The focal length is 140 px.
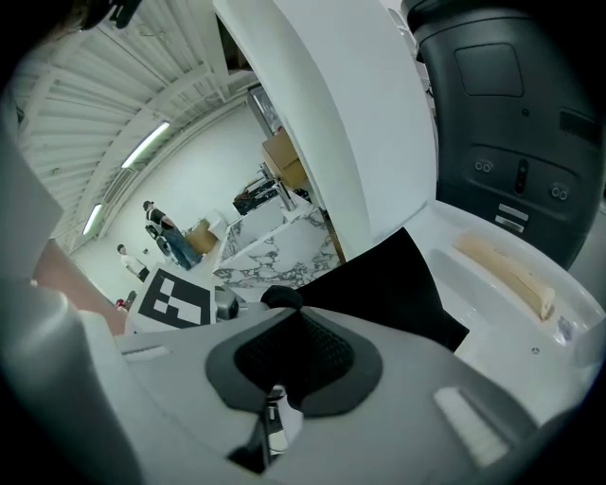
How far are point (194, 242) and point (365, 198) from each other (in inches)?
150.53

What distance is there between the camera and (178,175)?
105.70 inches

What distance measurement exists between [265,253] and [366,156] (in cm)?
43.6

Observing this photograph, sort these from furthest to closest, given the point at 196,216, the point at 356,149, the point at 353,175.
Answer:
the point at 196,216 > the point at 353,175 > the point at 356,149

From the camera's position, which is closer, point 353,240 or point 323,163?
point 323,163

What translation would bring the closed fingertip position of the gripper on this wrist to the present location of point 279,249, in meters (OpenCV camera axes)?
(-0.066, -0.014, 0.420)

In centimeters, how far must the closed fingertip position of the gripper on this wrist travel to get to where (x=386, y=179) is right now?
25.6

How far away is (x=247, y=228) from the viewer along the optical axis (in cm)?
88.4

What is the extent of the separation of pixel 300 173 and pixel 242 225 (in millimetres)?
727

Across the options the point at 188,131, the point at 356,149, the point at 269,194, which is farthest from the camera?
the point at 188,131

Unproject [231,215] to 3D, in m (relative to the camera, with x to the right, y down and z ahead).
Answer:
(-1.768, -0.611, 3.500)

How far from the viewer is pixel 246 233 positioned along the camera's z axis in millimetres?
894

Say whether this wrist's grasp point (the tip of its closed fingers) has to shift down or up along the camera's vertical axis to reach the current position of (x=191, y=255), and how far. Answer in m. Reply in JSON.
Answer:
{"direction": "down", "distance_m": 0.345}

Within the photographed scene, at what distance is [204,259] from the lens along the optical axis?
3.035 metres

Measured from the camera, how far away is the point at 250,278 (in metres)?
0.546

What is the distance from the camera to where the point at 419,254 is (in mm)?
192

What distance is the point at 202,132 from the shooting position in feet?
7.968

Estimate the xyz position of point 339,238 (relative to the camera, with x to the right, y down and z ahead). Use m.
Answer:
(0.146, -0.003, 0.513)

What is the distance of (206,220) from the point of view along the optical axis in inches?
132.59

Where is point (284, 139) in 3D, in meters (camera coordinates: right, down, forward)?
(-0.125, -0.828, 1.054)

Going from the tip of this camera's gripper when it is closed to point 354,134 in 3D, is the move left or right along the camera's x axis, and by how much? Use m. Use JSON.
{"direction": "right", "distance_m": 0.087}

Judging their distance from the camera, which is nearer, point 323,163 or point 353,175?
point 353,175

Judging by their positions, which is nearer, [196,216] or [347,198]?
[347,198]

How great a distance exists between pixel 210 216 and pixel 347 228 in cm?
389.4

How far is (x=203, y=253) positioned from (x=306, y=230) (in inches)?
141.28

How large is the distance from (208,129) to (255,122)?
3.534 feet

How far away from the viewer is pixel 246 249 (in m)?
0.496
